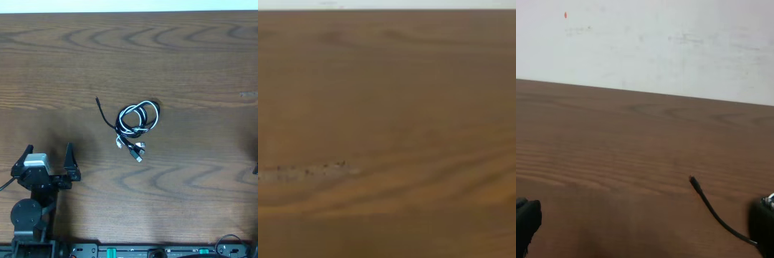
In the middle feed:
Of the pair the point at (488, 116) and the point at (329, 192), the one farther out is the point at (488, 116).
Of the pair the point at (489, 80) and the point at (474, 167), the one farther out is the point at (489, 80).
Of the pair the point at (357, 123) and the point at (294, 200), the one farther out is the point at (357, 123).
